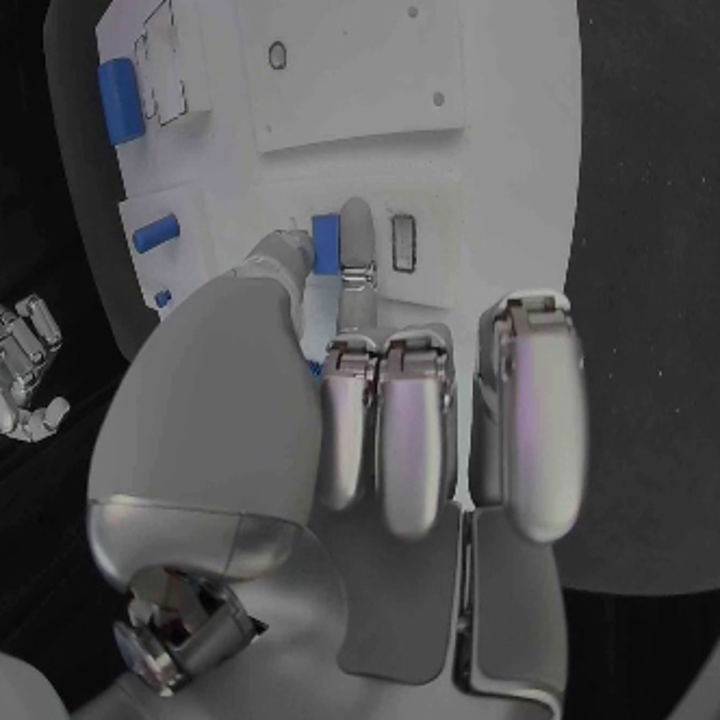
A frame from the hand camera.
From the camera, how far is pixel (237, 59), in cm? 11.8 cm.
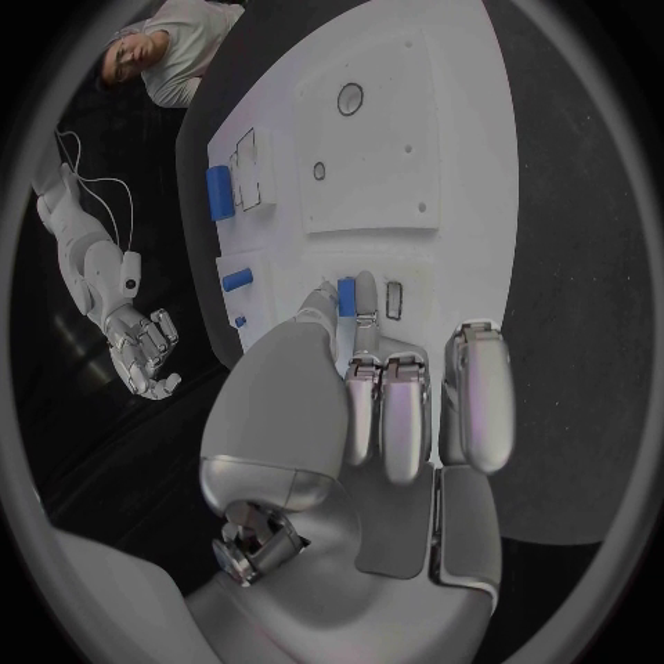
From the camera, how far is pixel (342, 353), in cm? 17.8 cm.
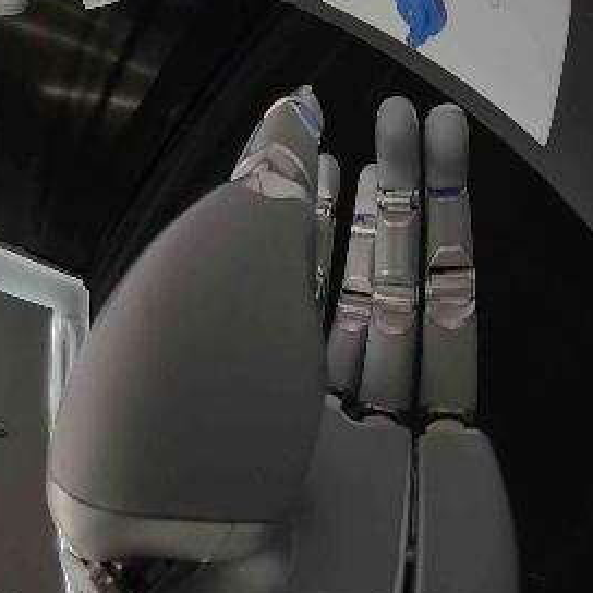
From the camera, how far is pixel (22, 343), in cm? 100.2 cm.
